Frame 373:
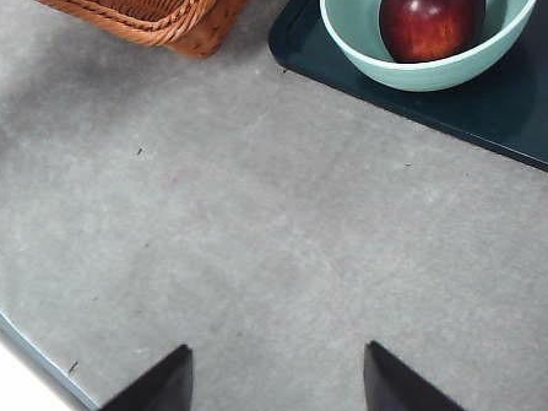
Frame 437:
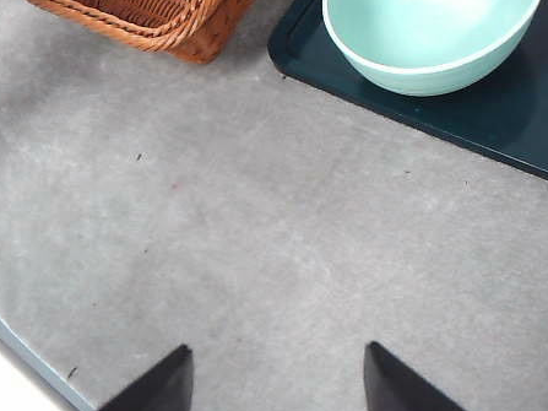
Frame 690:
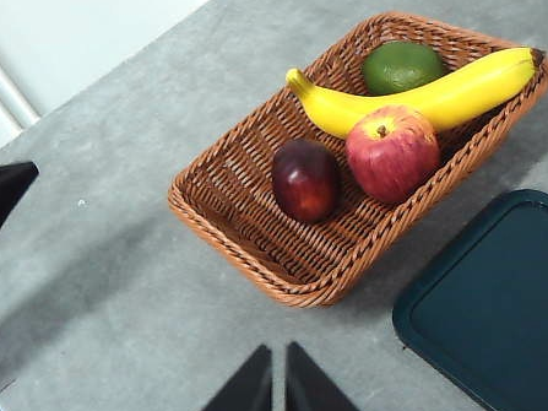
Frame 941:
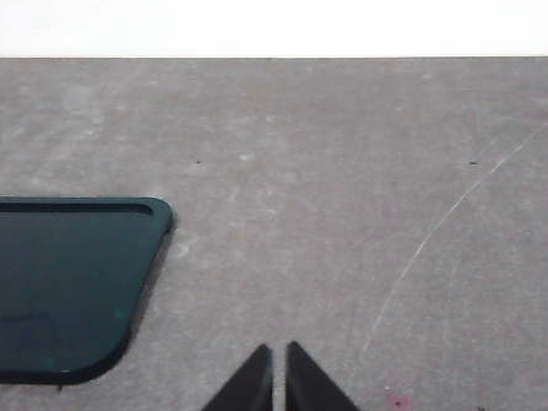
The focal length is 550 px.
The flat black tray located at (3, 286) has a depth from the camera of 31.8 cm.
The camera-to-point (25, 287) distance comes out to 31.7 cm.
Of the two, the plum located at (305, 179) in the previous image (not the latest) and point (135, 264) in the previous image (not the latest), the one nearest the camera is the plum located at (305, 179) in the previous image (not the latest).
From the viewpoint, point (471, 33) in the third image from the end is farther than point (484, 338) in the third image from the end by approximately 6.8 cm.
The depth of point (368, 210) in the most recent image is 38.5 cm.
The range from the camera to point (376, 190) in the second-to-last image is 42.8 cm.
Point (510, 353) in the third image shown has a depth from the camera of 35.8 cm.
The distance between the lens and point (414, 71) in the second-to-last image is 47.7 cm.
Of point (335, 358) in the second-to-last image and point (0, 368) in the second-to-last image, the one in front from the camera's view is point (335, 358) in the second-to-last image.
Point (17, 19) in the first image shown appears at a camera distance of 52.6 cm.
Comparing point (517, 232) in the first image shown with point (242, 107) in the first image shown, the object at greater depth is point (242, 107) in the first image shown.
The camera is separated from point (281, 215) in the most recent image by 38.1 cm.
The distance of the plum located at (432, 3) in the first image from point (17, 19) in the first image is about 39.9 cm.
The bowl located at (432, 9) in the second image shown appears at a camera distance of 36.7 cm.
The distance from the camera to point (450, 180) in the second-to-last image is 38.9 cm.
